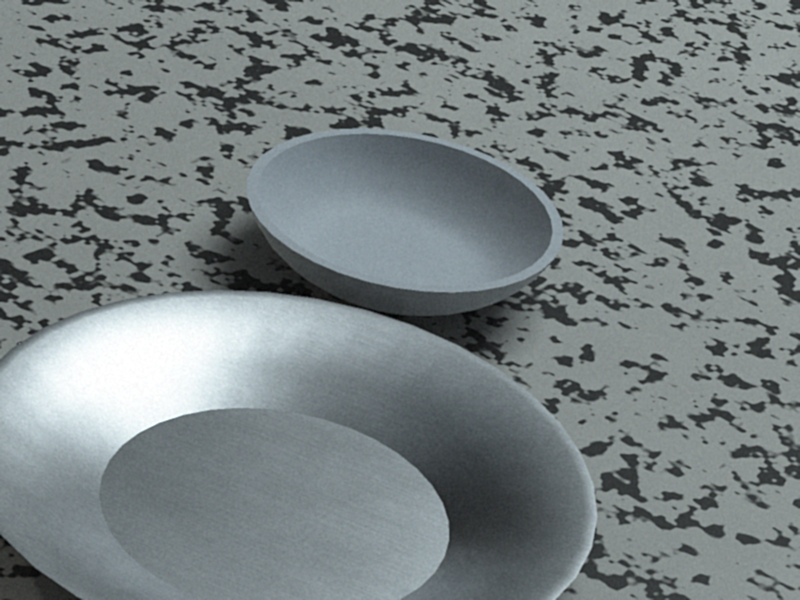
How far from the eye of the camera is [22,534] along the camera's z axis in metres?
0.601

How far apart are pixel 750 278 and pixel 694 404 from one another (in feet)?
0.242

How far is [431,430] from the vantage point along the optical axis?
0.676 meters

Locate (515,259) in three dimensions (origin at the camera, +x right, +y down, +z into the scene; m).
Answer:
(0.031, -0.011, 0.753)

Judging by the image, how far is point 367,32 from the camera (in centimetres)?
88.0

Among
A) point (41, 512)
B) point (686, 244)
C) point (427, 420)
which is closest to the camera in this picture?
point (41, 512)

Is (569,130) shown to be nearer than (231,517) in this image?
No

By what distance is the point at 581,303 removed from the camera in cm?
75.7

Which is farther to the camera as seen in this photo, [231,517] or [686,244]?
[686,244]

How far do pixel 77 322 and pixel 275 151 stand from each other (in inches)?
4.15

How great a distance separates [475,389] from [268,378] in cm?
5.1

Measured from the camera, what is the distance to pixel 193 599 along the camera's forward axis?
60.9cm

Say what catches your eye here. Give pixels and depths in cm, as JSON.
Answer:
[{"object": "bowl", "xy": [403, 220], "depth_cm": 77.2}]

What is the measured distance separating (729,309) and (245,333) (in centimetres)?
15.0

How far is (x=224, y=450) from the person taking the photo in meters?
0.663

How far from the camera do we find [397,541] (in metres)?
0.643

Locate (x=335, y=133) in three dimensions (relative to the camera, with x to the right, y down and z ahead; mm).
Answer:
(-18, -46, 774)

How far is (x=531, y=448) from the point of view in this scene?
665 mm
